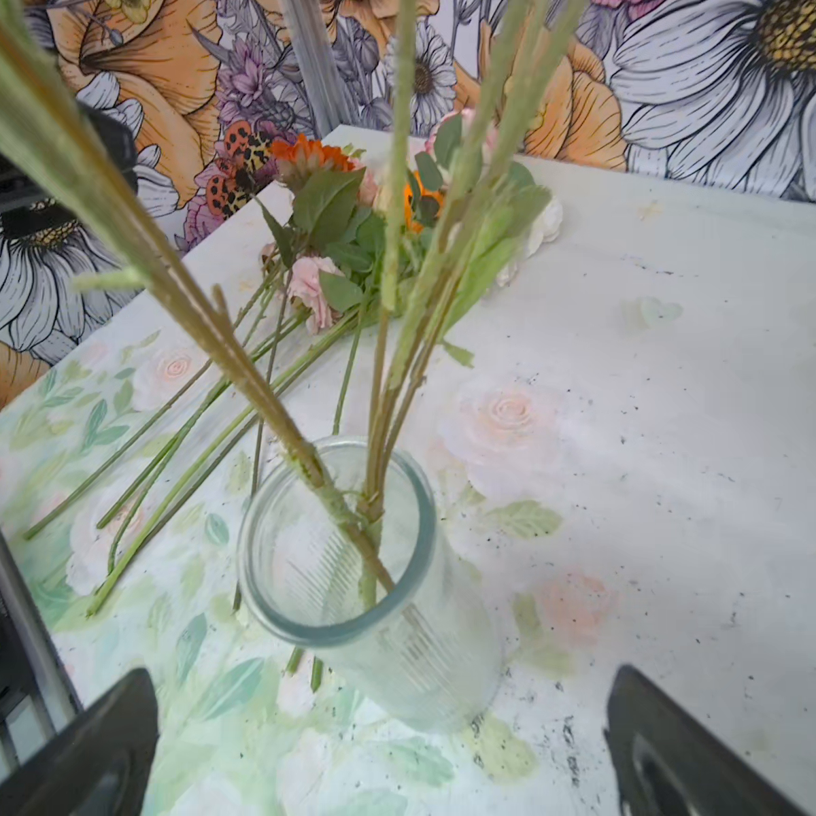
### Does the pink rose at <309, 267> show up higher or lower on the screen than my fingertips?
Higher

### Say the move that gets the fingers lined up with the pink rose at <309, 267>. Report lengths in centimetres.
Left: 7 cm; up: 2 cm

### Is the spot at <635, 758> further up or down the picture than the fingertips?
Down

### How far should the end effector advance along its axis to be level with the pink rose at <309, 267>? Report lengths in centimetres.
Approximately 43 cm

